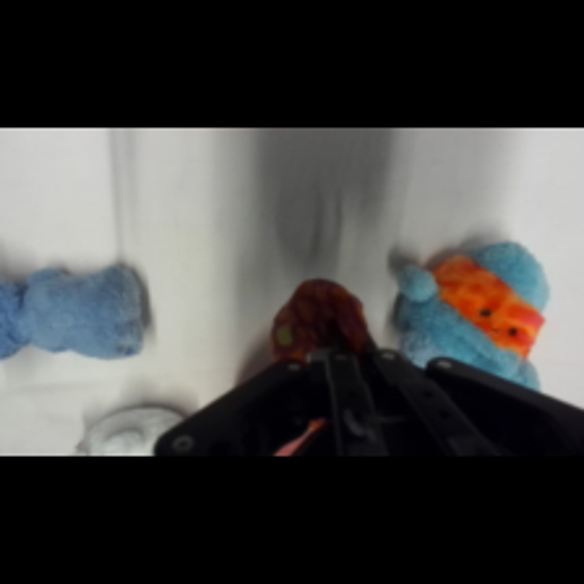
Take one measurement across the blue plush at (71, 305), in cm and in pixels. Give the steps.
True size ≈ 5.8 cm
Opposite edges: (71, 277), (71, 350)
Size in the image = 350 - 277 = 73 px
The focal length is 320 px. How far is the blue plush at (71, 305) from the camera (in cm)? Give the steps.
Depth = focal length × true size / size in the image = 320 × 5.8 / 73 = 25.4 cm
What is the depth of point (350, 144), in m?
0.265
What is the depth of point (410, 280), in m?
0.253
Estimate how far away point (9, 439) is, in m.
0.328
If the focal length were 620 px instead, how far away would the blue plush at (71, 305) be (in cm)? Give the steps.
Depth = focal length × true size / size in the image = 620 × 5.8 / 73 = 49.3 cm
